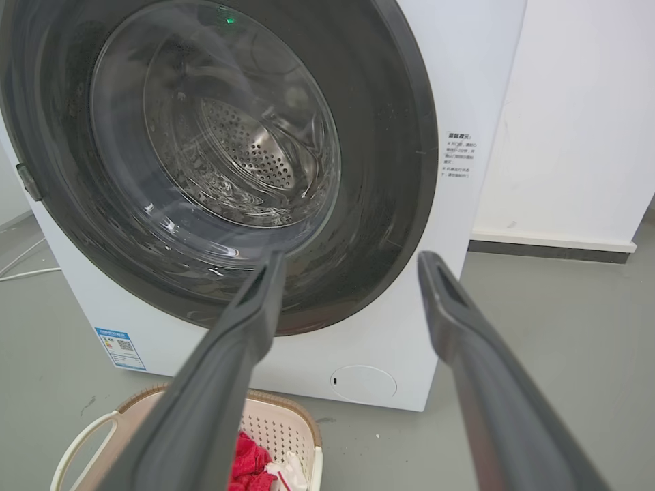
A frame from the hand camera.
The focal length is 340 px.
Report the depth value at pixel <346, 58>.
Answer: Maybe 28.4 cm.
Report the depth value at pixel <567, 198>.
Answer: Maybe 91.4 cm.
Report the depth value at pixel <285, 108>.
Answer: Maybe 39.1 cm.
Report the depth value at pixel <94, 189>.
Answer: Maybe 43.7 cm.
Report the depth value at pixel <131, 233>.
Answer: Maybe 46.2 cm.
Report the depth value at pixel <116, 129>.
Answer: Maybe 42.1 cm.
